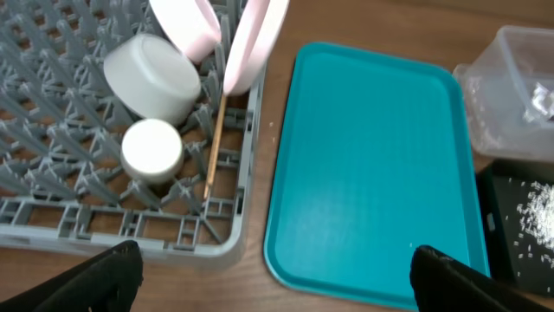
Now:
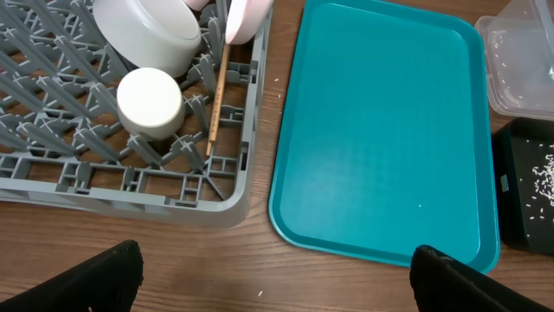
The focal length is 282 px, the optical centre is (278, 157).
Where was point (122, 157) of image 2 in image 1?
[122, 199]
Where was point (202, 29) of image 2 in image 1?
[201, 79]
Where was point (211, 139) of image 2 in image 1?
[209, 182]
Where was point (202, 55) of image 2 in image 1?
[202, 105]
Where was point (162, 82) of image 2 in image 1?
[164, 133]
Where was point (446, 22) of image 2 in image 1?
[426, 70]
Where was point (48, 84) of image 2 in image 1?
[57, 132]
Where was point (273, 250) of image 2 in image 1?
[268, 293]
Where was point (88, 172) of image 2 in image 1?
[88, 216]
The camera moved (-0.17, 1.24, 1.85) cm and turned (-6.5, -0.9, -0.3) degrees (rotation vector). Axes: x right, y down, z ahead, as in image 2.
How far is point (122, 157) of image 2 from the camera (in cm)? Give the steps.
Same point in image 1: (122, 199)
Lens distortion: small
With the camera's turn undone = (122, 199) rotated by (6.5, 0.9, 0.3) degrees = (129, 166)
Shift in y = 166 - 157 = 9 px, too small to triangulate
Depth: about 34.5 cm
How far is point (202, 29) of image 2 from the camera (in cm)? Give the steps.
Same point in image 1: (201, 79)
Lens distortion: small
With the camera's turn undone = (201, 79) rotated by (6.5, 0.9, 0.3) degrees = (203, 43)
Shift in y = 43 - 29 = 14 px
Pixels from centre = 43 - 157 = -114 px
Depth = (focal length * move down - pixels from centre * move ahead) / shift = (282 * 1.24 - (-114) * 1.85) / 14 = (349.68 - (-210.9)) / 14 = 560.58 / 14 = 40.0 cm
